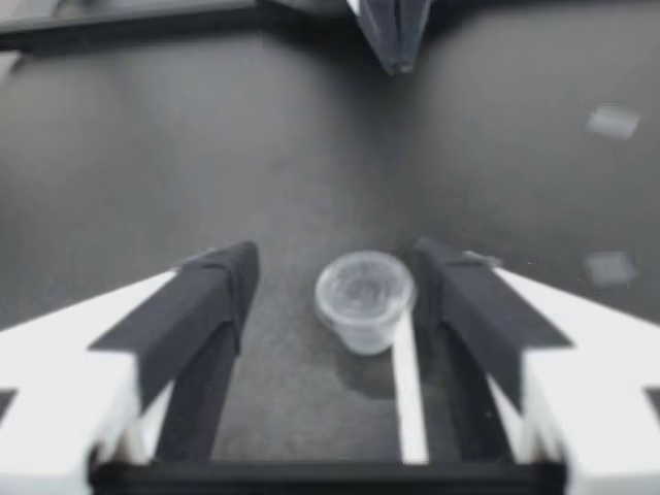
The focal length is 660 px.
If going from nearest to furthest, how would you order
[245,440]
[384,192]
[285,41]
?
[245,440] < [384,192] < [285,41]

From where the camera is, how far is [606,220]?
0.360 m

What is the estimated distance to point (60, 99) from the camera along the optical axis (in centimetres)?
53.8

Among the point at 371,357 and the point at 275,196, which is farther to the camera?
the point at 275,196

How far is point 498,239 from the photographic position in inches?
14.15

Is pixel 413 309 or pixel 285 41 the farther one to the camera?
pixel 285 41

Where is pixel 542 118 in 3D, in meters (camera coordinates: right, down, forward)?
(0.144, -0.092, 0.437)

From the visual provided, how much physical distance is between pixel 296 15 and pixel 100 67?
0.579 feet

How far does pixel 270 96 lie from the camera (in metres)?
0.498

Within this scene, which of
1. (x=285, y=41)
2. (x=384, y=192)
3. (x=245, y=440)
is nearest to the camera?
(x=245, y=440)

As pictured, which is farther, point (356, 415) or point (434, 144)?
point (434, 144)

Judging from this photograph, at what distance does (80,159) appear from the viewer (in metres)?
0.465

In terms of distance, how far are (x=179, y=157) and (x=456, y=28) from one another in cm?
26.1

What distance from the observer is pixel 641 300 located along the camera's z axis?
31.7cm

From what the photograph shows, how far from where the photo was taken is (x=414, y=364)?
30.4cm

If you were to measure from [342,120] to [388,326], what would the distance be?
21.4 cm

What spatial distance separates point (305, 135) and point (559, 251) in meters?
0.191

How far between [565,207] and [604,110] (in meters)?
0.108

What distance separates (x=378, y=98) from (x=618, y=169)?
0.575 feet

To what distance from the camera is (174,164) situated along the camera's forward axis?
44.6 cm

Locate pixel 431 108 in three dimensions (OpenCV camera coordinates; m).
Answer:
(0.074, -0.104, 0.463)

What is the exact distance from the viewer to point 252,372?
312 mm

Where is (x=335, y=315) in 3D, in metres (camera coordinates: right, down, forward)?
(0.004, 0.026, 0.289)
